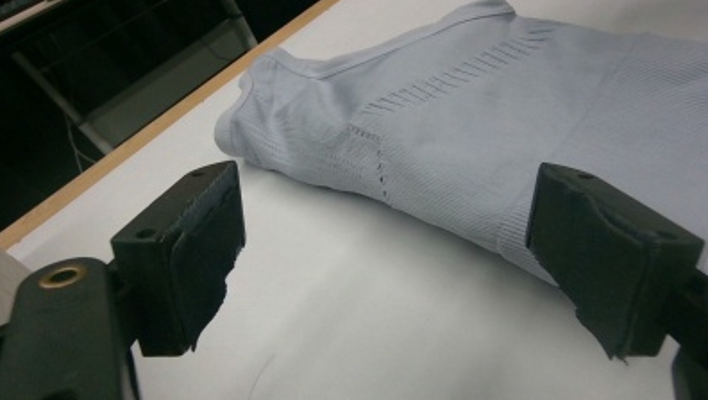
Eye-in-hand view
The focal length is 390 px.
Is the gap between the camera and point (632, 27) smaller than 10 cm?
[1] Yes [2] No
[2] No

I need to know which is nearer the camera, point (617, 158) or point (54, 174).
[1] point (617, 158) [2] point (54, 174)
[1] point (617, 158)

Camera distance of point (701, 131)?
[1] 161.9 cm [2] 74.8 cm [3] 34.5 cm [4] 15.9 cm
[4] 15.9 cm

